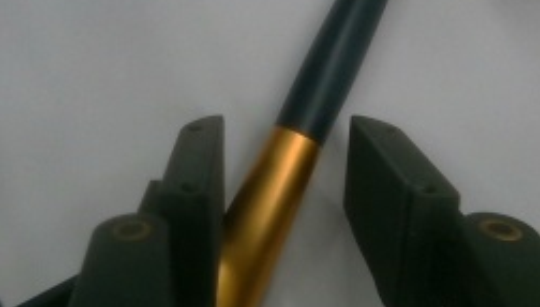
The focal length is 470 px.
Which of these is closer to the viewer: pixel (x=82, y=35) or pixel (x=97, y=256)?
pixel (x=97, y=256)

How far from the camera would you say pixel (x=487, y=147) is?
around 4.5 in

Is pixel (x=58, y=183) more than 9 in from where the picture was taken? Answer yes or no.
no

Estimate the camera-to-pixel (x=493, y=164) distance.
around 4.5 in

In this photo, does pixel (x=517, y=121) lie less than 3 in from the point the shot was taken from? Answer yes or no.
no

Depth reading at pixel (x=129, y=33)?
around 4.6 in

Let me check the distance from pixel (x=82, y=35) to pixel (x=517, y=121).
around 4.4 in

